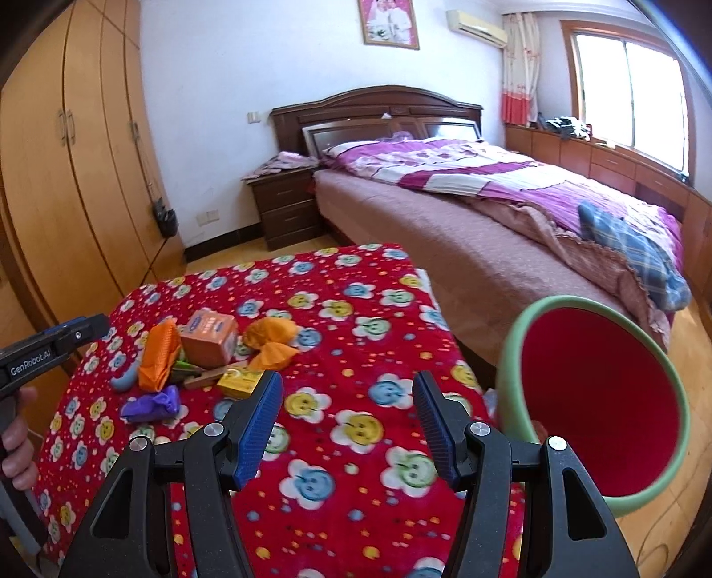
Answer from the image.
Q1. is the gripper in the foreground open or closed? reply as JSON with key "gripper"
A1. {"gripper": "open"}

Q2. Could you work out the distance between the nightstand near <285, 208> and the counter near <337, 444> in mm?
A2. 1748

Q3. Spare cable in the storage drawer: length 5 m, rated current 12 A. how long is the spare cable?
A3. 5 m

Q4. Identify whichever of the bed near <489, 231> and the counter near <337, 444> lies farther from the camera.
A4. bed

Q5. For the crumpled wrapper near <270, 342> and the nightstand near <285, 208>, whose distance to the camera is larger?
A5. nightstand

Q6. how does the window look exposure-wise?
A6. overexposed, blown out white

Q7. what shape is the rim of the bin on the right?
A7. round

